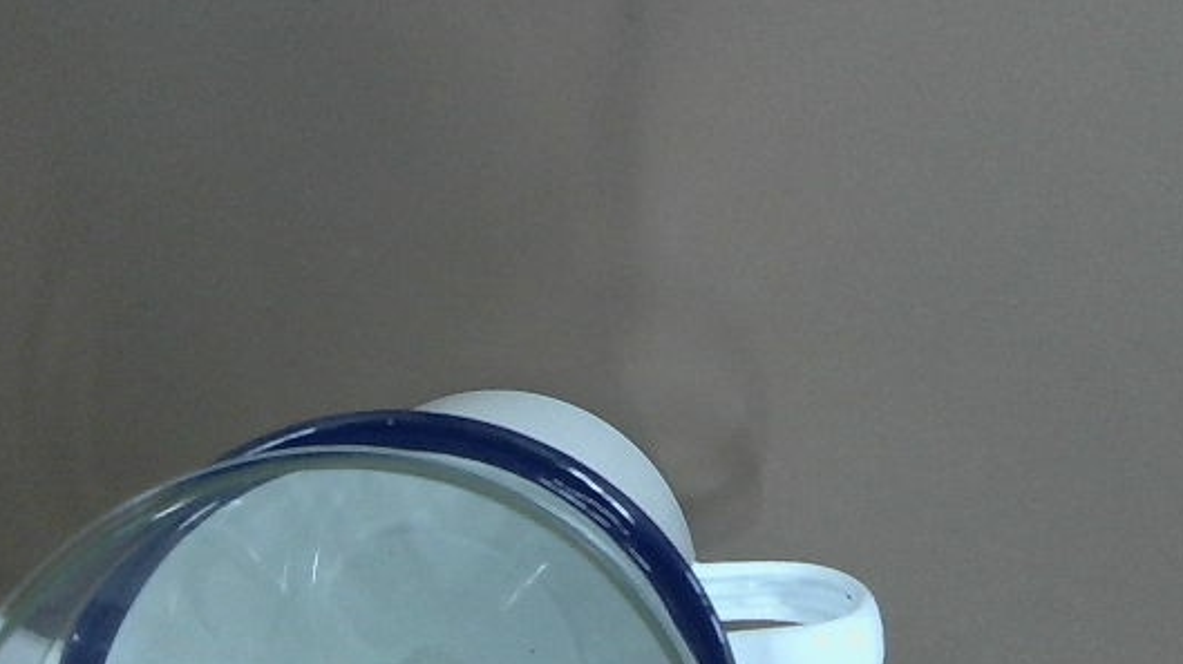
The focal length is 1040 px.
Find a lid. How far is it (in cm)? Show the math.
Pixel: (403, 651)
Endpoints: (7, 604), (707, 604)
Size in the image = 707 - 7 = 700 px
True size ≈ 12.0 cm
Depth = focal length · true size / size in the image = 1040 · 12.0 / 700 = 17.8 cm
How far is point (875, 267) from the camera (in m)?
0.261
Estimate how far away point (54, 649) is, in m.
0.180
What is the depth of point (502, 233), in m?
0.263
